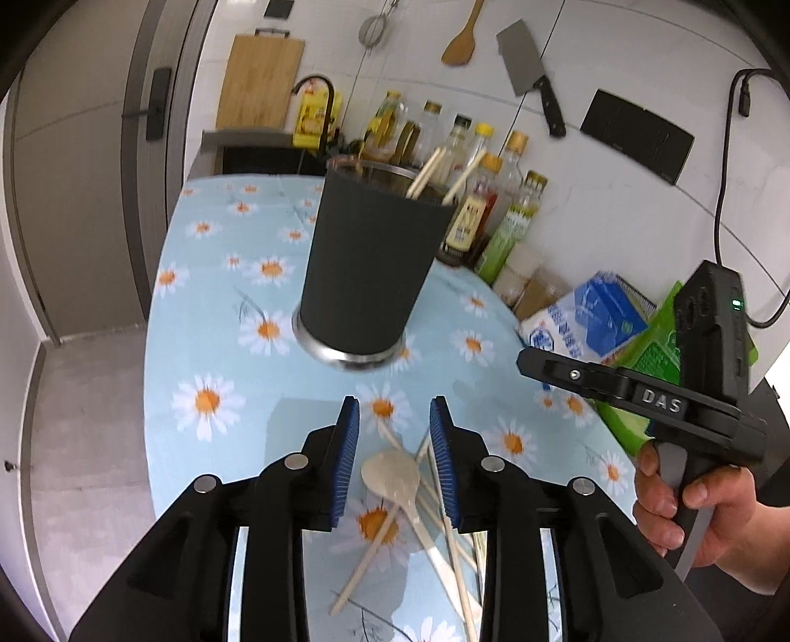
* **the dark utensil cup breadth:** 95 mm
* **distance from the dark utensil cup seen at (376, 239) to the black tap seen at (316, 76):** 871 mm
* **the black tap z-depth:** 661 mm
